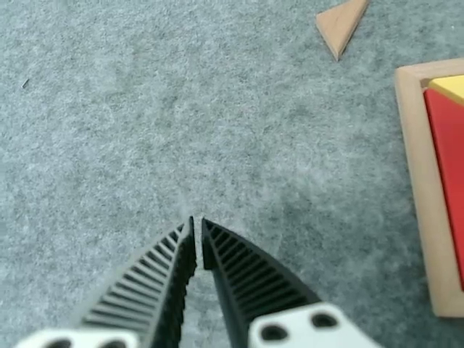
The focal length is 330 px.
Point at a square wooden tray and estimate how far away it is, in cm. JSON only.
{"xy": [417, 180], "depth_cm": 16.0}
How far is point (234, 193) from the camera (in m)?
0.192
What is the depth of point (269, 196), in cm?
18.5
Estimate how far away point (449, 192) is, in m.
0.151
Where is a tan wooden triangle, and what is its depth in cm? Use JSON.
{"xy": [343, 22], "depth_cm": 19.8}
